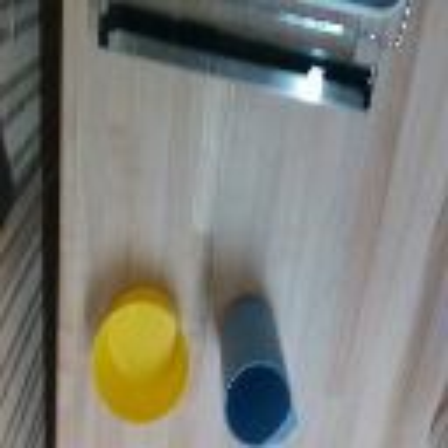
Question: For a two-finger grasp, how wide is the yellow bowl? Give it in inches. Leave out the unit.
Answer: 4.4

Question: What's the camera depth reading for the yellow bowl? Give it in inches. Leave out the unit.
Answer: 21.8

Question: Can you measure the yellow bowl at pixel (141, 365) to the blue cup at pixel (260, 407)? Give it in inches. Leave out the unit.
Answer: 6.2

